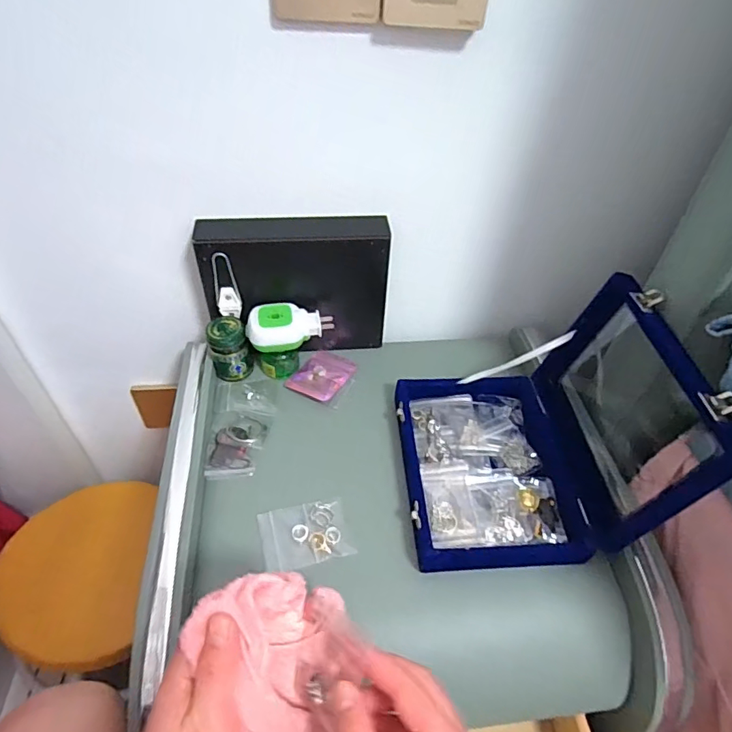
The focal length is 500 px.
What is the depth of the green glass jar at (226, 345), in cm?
57.0
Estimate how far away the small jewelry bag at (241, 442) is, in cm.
51.9
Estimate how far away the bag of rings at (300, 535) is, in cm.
45.7
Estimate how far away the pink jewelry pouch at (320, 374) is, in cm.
59.0
